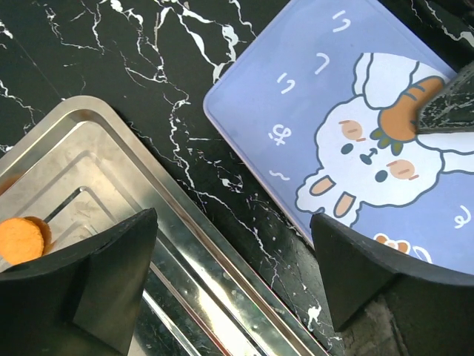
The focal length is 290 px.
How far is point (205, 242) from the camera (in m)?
0.246
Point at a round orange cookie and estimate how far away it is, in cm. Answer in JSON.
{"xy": [22, 239], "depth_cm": 25.1}
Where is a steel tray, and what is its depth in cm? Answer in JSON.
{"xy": [111, 178], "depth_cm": 25.6}
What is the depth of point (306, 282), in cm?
24.1
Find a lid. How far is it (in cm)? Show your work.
Pixel: (348, 133)
Edges: (298, 227), (447, 65)
Size in the image = √((447 - 298)² + (227 - 65)²) = 220 px
Real size ≈ 11.7 cm
Depth = focal length · real size / size in the image = 290 · 11.7 / 220 = 15.4 cm
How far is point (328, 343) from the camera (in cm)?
23.7
